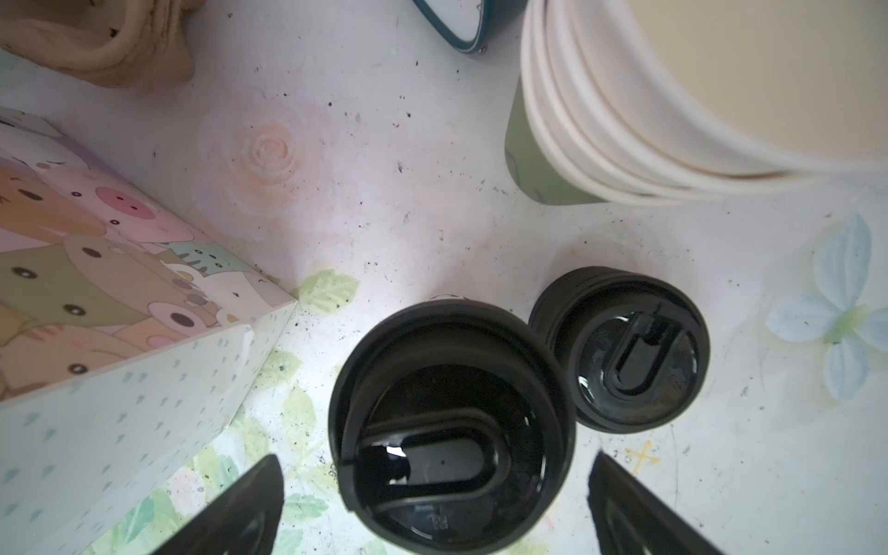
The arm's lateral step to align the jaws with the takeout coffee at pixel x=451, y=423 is 0.6cm right.
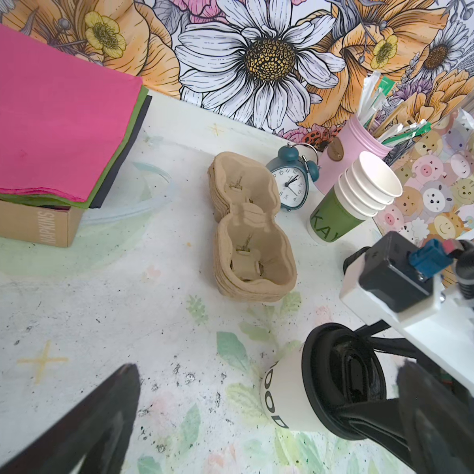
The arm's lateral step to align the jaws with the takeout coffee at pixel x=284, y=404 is 1.6cm right.
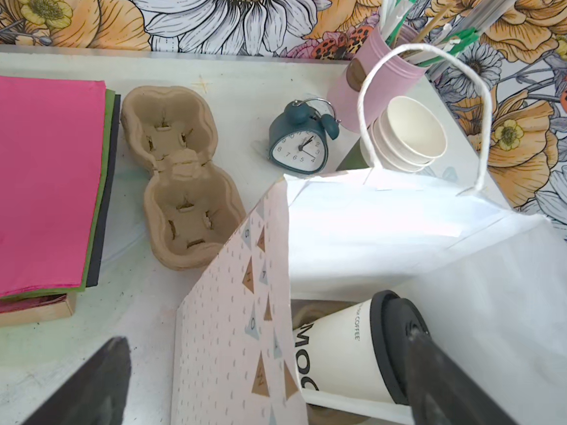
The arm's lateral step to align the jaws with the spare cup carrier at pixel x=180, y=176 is 9.6cm left.
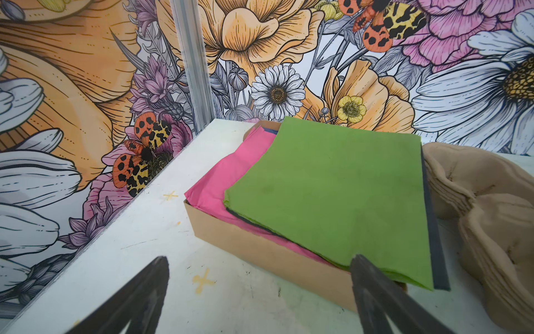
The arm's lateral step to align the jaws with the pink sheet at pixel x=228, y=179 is 3.9cm left.
